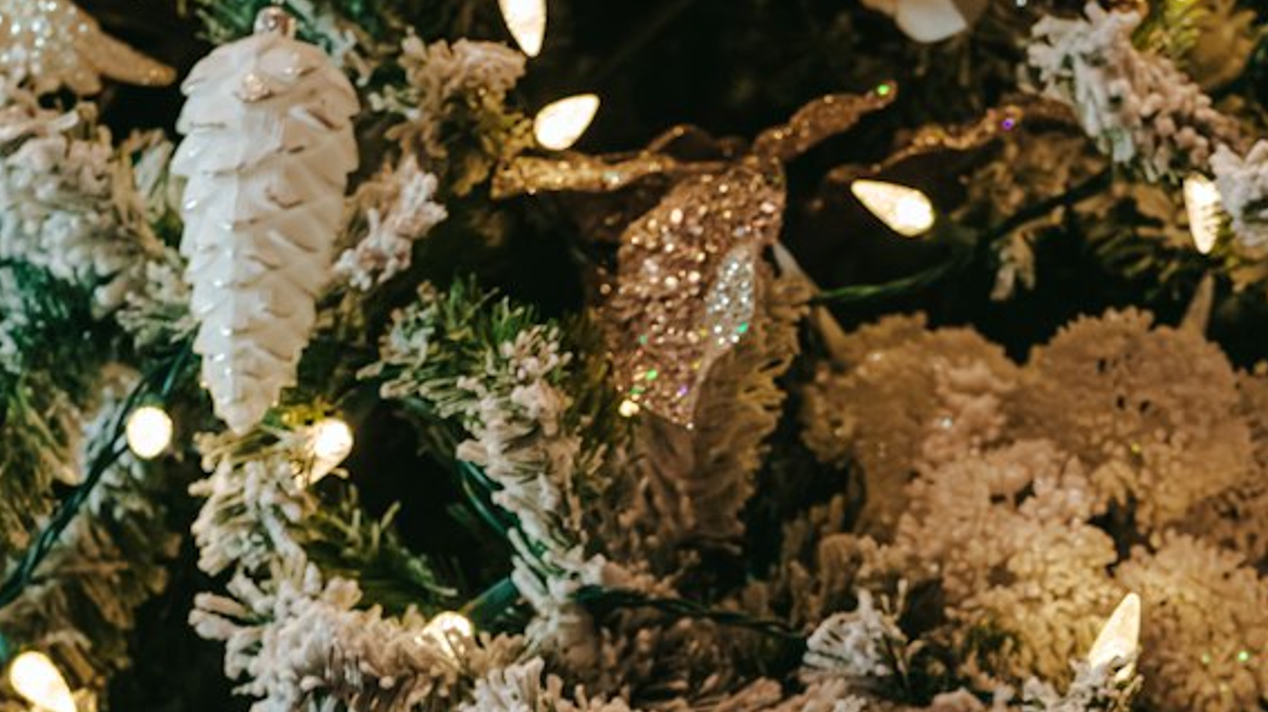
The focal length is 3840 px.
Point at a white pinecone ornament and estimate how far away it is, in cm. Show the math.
Pixel: (263, 207)
Edge pixels: (240, 431), (281, 12)
Size in pixels = √((281 - 240)² + (431 - 12)²) = 421 px
Physical size ≈ 11.8 cm
Depth = focal length · physical size / size in pixels = 3840 · 11.8 / 421 = 107.6 cm
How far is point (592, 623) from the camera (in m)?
1.138
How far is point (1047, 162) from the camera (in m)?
1.237
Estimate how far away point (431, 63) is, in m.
1.124
